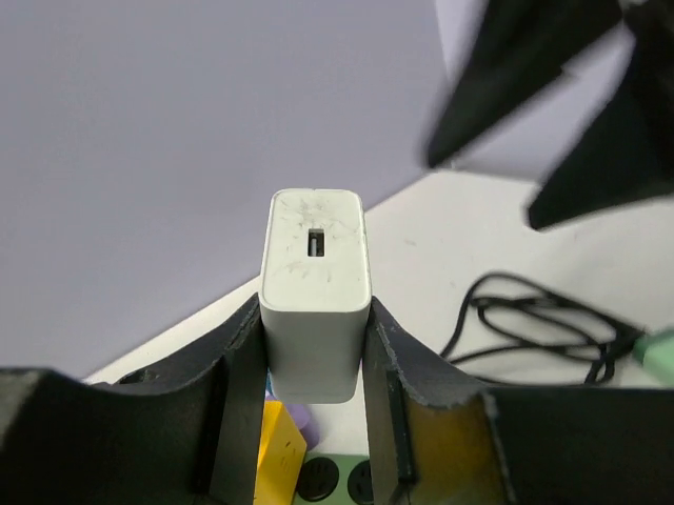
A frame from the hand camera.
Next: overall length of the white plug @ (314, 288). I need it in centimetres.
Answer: Probably 8 centimetres.
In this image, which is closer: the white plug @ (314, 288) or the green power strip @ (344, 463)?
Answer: That's the white plug.
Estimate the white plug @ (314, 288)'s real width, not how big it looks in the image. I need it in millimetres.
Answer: Around 30 millimetres across.
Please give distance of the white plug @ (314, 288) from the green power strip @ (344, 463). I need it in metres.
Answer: Just about 0.28 metres.
